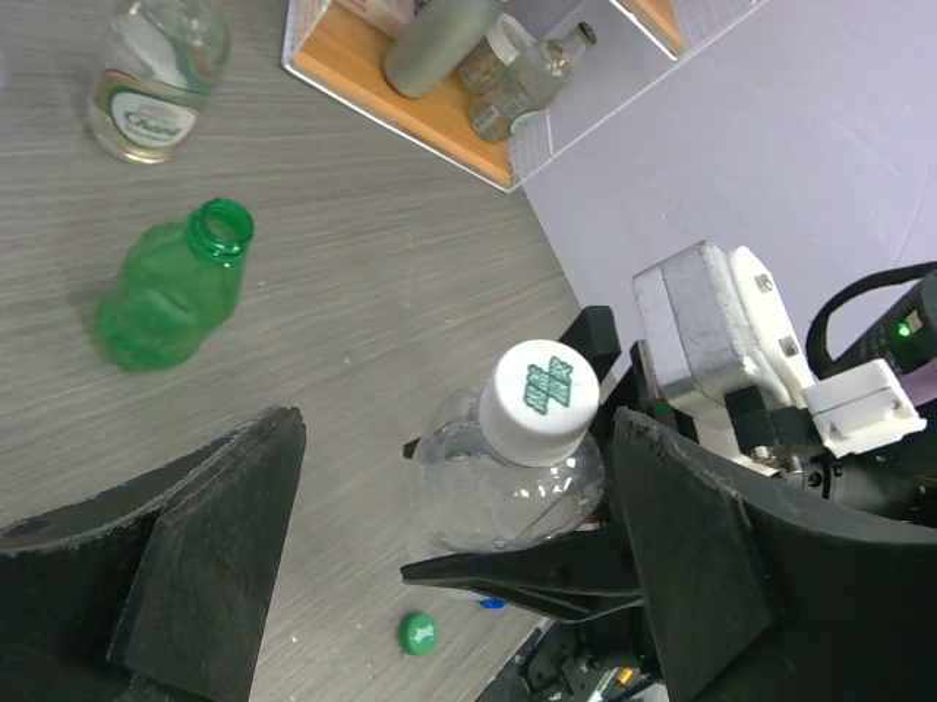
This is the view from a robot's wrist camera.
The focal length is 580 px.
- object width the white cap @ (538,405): 2.9 centimetres
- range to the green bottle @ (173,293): 29.3 centimetres
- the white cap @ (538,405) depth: 14.9 centimetres
